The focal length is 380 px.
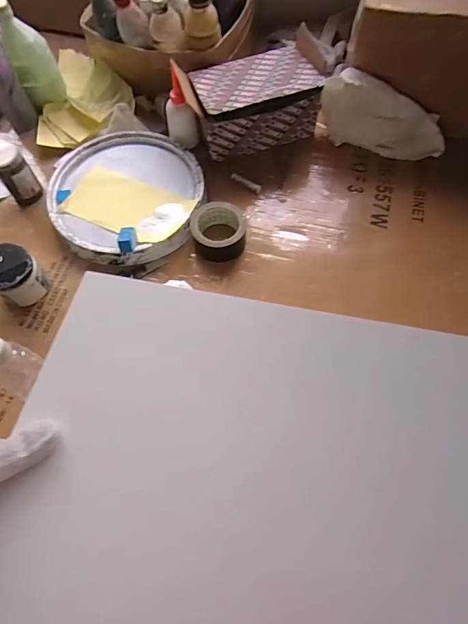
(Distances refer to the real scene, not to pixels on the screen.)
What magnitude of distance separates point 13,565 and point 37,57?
90.4 cm

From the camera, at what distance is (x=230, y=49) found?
815mm

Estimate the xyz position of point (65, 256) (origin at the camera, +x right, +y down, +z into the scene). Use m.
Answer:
(-0.317, -0.105, 0.720)

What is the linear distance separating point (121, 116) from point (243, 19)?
1.091ft

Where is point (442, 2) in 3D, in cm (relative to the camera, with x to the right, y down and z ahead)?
(35.7, -53.0, 65.5)

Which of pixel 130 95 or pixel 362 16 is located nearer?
pixel 362 16

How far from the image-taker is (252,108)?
2.335 ft

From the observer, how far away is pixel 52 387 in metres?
0.30

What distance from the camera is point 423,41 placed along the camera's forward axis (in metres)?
0.69

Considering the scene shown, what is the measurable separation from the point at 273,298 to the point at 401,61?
0.52 metres

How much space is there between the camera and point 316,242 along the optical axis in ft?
2.39

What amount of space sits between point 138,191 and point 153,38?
11.84 inches

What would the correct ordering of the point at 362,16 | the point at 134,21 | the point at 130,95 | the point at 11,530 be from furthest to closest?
the point at 130,95 > the point at 134,21 > the point at 362,16 > the point at 11,530

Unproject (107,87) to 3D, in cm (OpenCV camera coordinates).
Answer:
(-29.1, -51.5, 87.8)

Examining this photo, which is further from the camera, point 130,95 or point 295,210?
point 130,95

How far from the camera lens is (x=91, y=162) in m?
0.78

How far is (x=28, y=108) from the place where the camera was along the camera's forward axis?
0.82 metres

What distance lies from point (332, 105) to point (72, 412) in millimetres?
780

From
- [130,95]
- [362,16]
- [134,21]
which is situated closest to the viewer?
[362,16]

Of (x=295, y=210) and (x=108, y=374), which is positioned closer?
(x=108, y=374)

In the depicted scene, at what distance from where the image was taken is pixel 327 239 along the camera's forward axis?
2.386 feet

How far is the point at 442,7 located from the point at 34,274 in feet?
2.71

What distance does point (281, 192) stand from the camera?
0.79 meters
